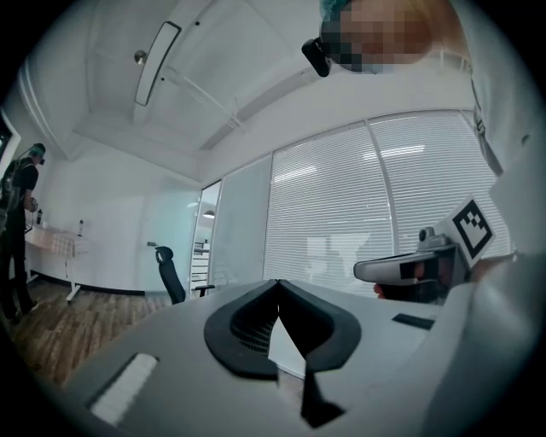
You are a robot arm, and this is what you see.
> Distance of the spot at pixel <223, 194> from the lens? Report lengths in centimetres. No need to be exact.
The spot at pixel <223, 194> sits about 200 centimetres away.
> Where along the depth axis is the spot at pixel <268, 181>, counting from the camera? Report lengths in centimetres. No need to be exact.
Looks like 146 centimetres.
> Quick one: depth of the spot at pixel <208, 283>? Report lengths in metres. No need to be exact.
Approximately 1.77 metres.
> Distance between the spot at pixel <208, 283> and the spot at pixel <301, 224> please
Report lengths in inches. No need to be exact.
That's roughly 69 inches.
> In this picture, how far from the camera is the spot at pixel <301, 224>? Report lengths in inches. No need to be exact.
Its depth is about 44 inches.
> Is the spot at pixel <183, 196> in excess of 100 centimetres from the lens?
Yes.
